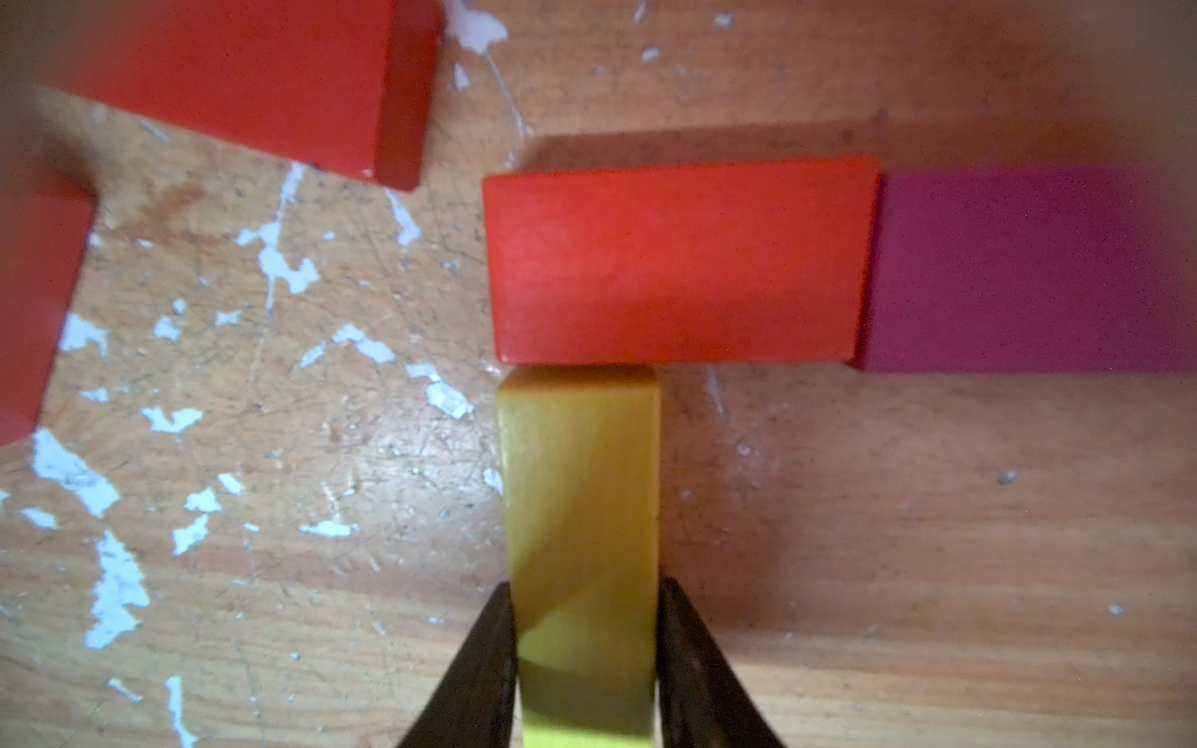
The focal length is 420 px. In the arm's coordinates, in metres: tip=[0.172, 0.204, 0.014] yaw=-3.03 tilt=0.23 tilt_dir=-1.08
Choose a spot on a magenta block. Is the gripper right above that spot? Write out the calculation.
Magenta block: pixel (1010, 272)
Spot straight below the gripper: (589, 605)
Error right in the picture ≈ 0.063 m
Error up in the picture ≈ 0.069 m
Picture right, in the arm's axes = (cos(yaw), sin(yaw)) = (cos(-3.03), sin(-3.03)) = (-0.994, -0.111)
Picture up, in the arm's axes = (-sin(yaw), cos(yaw)) = (0.111, -0.994)
Move = error right × picture right + error up × picture up = 0.063 × (-0.994, -0.111) + 0.069 × (0.111, -0.994) = (-0.055, -0.076) m
Target = tip + move = (0.172, 0.204) + (-0.055, -0.076) = (0.117, 0.128) m
Length of the move = √((-0.055)² + (-0.076)²) = 0.094 m
Lined up (within 0.02 m)? 0.094 ≥ 0.02, so no
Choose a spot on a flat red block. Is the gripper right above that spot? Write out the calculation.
Flat red block: pixel (676, 258)
Spot straight below the gripper: (589, 605)
Error right in the picture ≈ 0.014 m
Error up in the picture ≈ 0.072 m
Picture right, in the arm's axes = (cos(yaw), sin(yaw)) = (cos(-3.03), sin(-3.03)) = (-0.994, -0.111)
Picture up, in the arm's axes = (-sin(yaw), cos(yaw)) = (0.111, -0.994)
Move = error right × picture right + error up × picture up = 0.014 × (-0.994, -0.111) + 0.072 × (0.111, -0.994) = (-0.006, -0.073) m
Target = tip + move = (0.172, 0.204) + (-0.006, -0.073) = (0.166, 0.131) m
Length of the move = √((-0.006)² + (-0.073)²) = 0.073 m
Lined up (within 0.02 m)? 0.073 ≥ 0.02, so no
